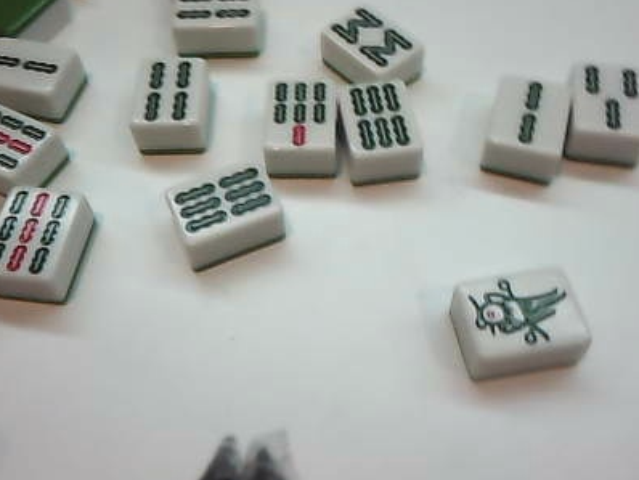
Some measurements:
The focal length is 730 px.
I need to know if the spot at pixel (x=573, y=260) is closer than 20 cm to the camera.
No.
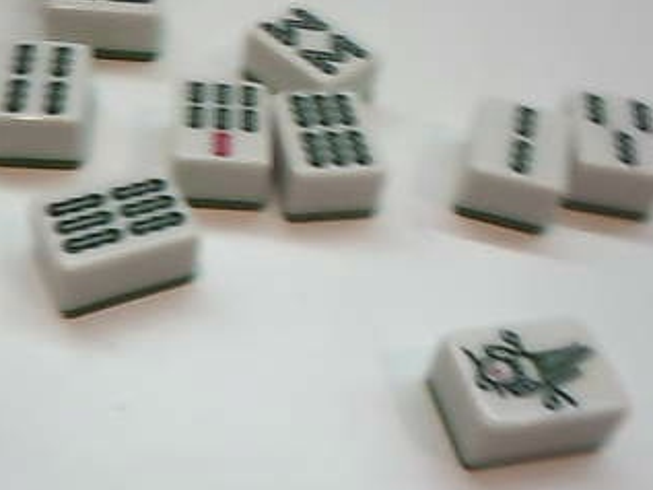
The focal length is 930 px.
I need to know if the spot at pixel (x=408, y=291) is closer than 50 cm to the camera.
Yes.
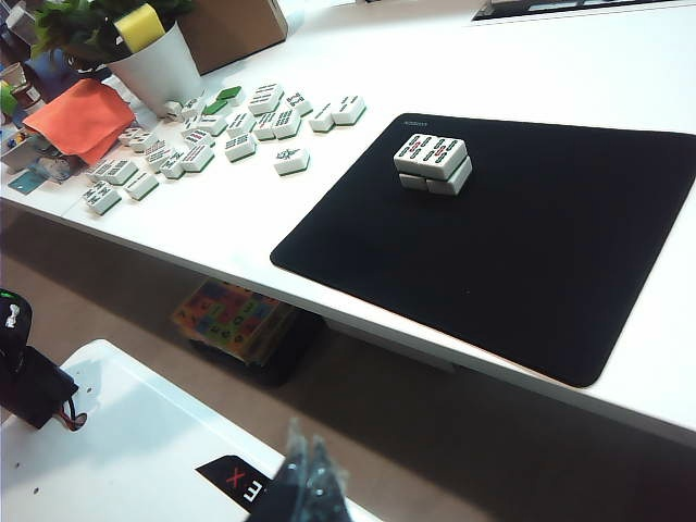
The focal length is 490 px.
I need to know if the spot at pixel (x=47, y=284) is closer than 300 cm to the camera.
Yes.
